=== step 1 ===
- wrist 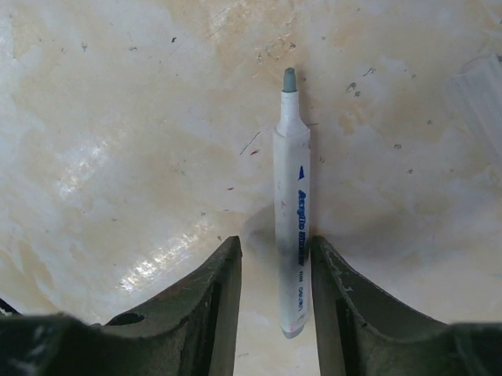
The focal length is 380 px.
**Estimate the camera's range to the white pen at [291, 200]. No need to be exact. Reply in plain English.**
Close to 13cm.

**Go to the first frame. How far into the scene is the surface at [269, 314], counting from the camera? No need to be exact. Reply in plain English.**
The camera is 17cm from the surface at [269, 314].

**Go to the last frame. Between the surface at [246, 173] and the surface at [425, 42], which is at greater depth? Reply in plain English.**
Farther: the surface at [246, 173]

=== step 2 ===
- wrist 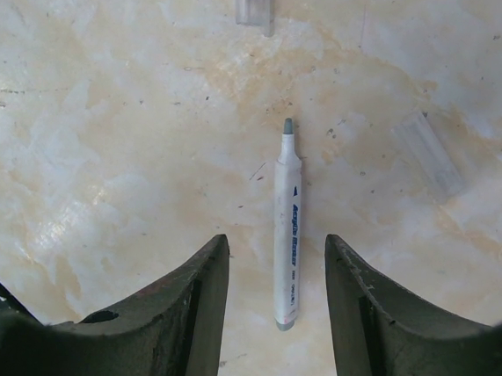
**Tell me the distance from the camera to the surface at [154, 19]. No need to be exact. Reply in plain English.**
Its depth is about 18cm.

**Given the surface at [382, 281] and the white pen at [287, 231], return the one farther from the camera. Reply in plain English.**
The white pen at [287, 231] is further away.

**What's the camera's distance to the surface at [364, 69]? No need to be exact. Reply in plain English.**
I'd say 16cm.

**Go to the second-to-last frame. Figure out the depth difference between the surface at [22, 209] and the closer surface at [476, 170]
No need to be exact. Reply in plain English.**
The surface at [22, 209] is farther by 7cm.

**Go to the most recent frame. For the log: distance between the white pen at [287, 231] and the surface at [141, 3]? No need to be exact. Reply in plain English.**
That's roughly 12cm.

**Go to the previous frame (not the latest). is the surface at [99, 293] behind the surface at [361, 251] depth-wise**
Yep.

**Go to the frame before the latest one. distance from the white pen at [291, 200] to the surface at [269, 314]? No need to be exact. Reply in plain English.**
roughly 7cm

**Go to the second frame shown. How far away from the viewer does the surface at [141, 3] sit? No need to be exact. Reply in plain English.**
Maybe 18cm.

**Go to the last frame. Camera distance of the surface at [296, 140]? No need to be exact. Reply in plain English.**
Around 18cm.

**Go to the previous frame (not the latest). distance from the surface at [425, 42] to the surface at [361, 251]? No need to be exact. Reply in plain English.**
Roughly 8cm in a straight line.

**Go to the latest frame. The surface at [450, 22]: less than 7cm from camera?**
Nope.

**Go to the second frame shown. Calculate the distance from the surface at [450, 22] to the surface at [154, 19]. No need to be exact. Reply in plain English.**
13cm or so.

